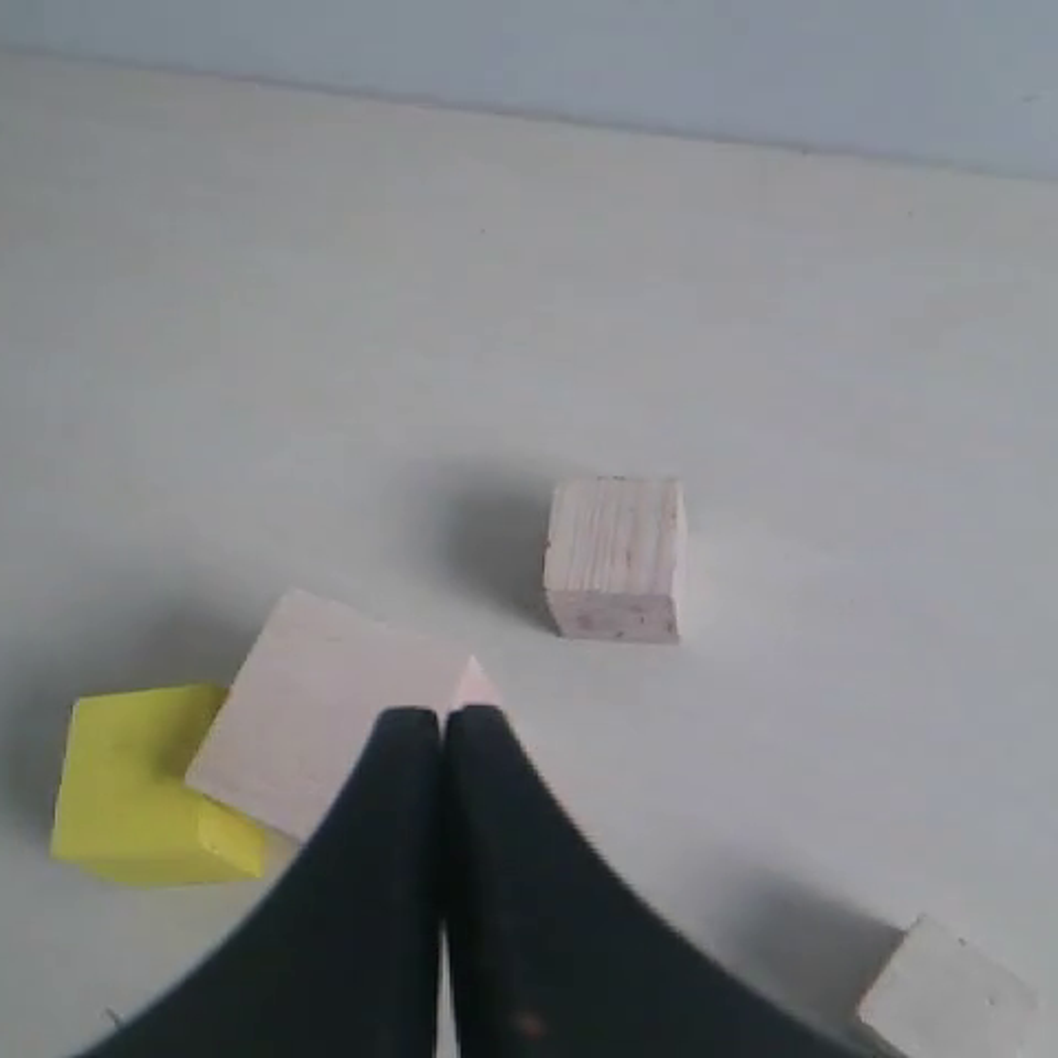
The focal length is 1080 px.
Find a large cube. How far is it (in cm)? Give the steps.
Pixel: (311, 688)
Opposite edges: (290, 836), (398, 631)
Size in the image = √((398 - 290)² + (836 - 631)²) = 232 px
True size ≈ 7.8 cm
Distance = focal length × true size / size in the image = 1080 × 7.8 / 232 = 36.3 cm
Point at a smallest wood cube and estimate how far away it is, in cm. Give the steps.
Pixel: (616, 545)
Opposite edges: (614, 479), (614, 640)
Size in the image = 640 - 479 = 161 px
True size ≈ 6.7 cm
Distance = focal length × true size / size in the image = 1080 × 6.7 / 161 = 44.9 cm
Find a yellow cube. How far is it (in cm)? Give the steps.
Pixel: (131, 825)
Opposite edges: (144, 692), (161, 885)
Size in the image = √((161 - 144)² + (885 - 692)²) = 194 px
True size ≈ 7.7 cm
Distance = focal length × true size / size in the image = 1080 × 7.7 / 194 = 42.9 cm
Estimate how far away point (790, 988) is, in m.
0.374
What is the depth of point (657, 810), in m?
0.414
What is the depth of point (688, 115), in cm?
56.4
